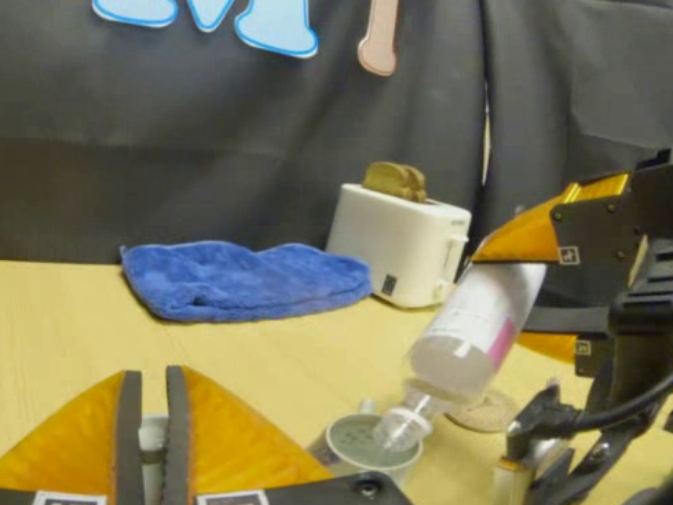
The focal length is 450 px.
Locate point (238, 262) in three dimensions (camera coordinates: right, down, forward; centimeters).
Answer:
(-14.3, 1.6, 63.6)

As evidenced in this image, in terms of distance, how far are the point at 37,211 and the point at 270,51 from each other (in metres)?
0.450

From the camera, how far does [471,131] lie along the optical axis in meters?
1.047

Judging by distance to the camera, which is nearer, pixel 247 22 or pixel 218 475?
pixel 218 475

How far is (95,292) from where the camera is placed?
47.8cm

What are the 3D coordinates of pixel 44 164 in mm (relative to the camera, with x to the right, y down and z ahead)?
(-359, -122, 448)

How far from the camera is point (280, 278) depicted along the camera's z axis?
606mm

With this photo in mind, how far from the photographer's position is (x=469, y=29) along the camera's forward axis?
984mm

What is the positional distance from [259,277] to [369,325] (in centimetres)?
17.2

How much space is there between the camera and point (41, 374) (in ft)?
0.958

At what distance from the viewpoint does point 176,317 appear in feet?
1.525

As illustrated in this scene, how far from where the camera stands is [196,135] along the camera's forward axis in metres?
0.582

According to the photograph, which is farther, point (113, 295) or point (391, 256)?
point (391, 256)

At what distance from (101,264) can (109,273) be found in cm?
3.0

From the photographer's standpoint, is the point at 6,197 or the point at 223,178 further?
the point at 223,178

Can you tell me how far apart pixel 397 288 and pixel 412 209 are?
0.135m

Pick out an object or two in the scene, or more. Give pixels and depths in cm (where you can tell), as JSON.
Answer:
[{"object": "bottle", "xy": [465, 343]}, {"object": "blue cloth", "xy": [245, 278], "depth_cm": 58.4}, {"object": "white toaster", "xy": [397, 233], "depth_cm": 68.3}, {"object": "teapot lid", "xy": [153, 446]}]

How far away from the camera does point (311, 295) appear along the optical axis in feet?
1.965
